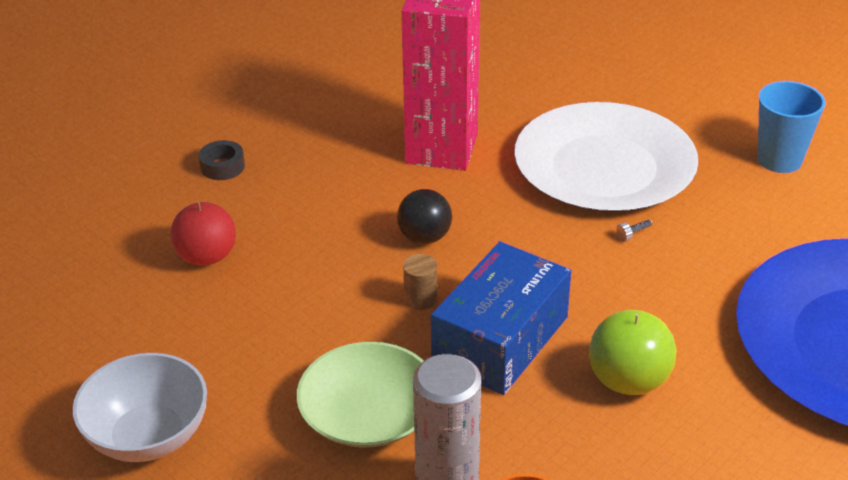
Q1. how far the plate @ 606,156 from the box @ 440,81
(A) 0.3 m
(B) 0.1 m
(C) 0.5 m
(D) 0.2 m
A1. D

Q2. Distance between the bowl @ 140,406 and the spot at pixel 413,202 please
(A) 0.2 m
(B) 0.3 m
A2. B

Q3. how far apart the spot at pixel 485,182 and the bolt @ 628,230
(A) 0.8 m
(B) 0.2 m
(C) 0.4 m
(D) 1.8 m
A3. B

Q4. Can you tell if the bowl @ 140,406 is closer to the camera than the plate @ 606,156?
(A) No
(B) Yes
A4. B

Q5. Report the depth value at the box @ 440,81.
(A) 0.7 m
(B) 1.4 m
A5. B

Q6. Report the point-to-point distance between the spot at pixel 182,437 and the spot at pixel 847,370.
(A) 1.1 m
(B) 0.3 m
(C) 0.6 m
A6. C

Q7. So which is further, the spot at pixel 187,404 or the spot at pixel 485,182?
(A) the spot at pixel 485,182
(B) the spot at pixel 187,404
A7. A

